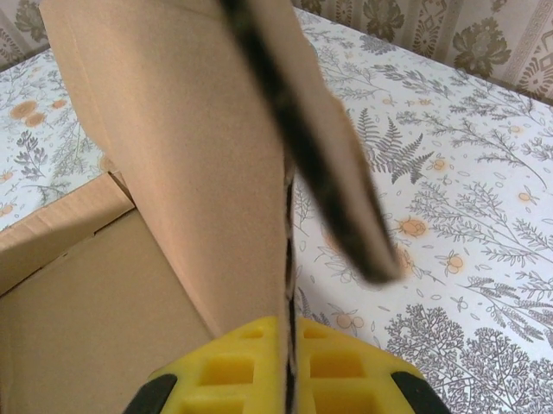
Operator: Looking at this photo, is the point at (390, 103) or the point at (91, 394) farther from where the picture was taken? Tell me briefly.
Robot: That's the point at (390, 103).
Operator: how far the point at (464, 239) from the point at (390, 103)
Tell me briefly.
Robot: They're about 187 millimetres apart.
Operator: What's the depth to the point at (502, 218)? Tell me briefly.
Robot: The depth is 296 millimetres.
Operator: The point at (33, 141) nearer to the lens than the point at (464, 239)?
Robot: No.
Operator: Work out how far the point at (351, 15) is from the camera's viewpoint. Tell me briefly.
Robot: Approximately 507 millimetres.
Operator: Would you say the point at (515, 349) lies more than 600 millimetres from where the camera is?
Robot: No.
